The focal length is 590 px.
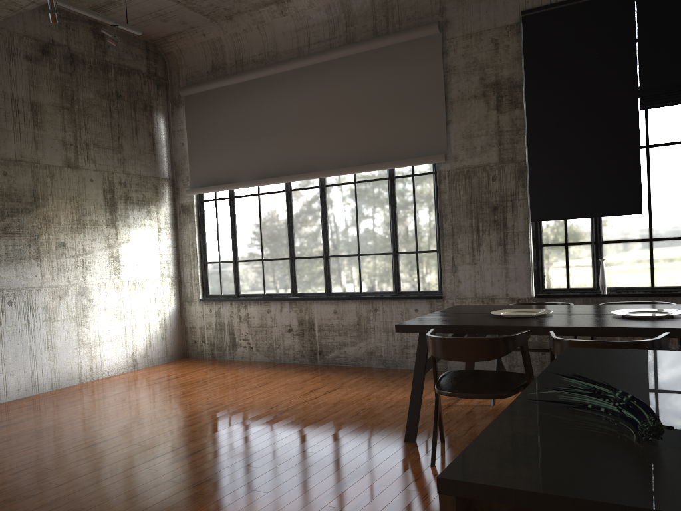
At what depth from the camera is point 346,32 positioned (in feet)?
27.0

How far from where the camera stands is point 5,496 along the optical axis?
4264 mm

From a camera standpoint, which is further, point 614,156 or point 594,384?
point 614,156

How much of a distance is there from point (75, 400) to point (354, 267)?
4.04 metres

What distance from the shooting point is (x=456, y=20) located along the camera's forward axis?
24.5ft

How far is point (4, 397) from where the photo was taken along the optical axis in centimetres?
739

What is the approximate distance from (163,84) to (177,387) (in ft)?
17.0

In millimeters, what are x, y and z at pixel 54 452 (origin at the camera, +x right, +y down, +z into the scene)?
(-2548, 1580, 5247)

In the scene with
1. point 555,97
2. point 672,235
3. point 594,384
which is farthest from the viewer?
point 555,97

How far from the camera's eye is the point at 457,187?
298 inches

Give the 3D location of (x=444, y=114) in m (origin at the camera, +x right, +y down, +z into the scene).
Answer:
(1.34, -2.06, 7.57)

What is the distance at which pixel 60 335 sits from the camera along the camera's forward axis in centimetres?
808

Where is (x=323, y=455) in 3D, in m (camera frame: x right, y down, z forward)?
(-0.14, 1.47, 4.78)

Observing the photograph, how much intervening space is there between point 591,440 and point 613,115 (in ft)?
21.4

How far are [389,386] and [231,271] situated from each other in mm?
3728

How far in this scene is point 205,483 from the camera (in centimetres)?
431

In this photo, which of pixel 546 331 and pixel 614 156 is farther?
pixel 614 156

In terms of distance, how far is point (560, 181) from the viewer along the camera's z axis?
6965 mm

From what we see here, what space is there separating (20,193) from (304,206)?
381cm

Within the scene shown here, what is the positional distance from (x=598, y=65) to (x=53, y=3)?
230 inches

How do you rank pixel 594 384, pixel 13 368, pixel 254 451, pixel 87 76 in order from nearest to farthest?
pixel 594 384 → pixel 254 451 → pixel 13 368 → pixel 87 76

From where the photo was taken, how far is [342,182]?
28.0 feet

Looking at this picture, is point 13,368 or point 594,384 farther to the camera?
point 13,368
